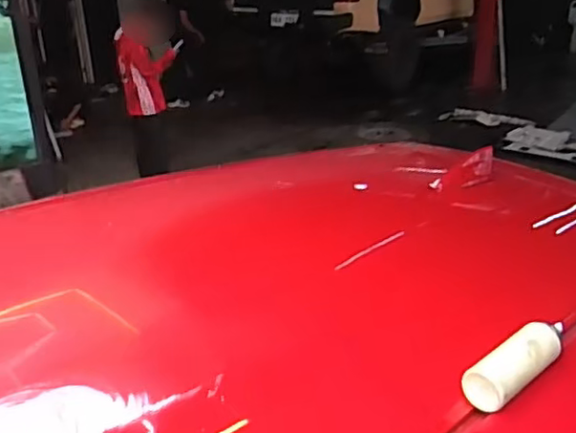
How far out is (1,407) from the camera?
27.96 inches

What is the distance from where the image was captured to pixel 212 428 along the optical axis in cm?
67.9

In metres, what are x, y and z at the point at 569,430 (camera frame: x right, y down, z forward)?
(0.324, 0.246, 0.705)

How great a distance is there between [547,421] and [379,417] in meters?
0.19

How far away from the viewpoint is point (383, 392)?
2.766 ft

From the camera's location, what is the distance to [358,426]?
0.73 metres

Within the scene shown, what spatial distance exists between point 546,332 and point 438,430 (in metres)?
0.19

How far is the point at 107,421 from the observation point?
0.69 m

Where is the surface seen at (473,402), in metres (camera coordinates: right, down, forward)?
(0.215, 0.216, 0.715)

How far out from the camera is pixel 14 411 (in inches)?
27.66

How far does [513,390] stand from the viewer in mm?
708

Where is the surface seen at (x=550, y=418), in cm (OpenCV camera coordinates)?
(30.3, 23.3, 71.0)

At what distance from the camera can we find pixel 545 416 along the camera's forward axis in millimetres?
711

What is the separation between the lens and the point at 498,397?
0.70m

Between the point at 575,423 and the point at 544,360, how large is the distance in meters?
0.08
